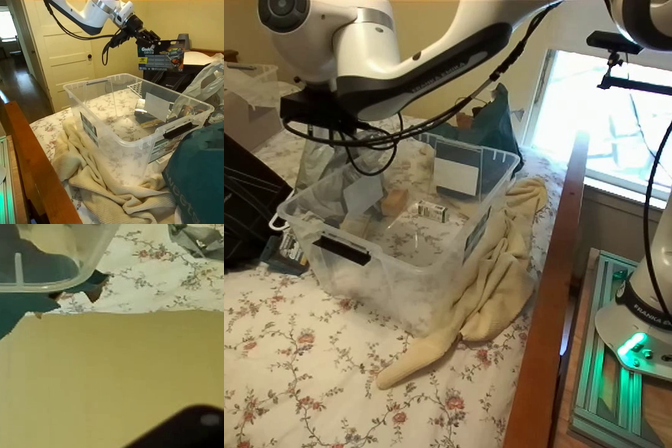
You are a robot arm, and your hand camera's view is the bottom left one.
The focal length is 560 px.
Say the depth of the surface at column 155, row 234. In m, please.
The surface at column 155, row 234 sits about 0.879 meters away.
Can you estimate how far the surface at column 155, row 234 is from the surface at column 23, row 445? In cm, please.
About 53.6 centimeters apart.
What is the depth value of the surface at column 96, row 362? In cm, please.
The depth is 123.9 centimeters.
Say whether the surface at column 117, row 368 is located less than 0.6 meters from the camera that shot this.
no
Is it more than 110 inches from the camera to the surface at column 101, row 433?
no
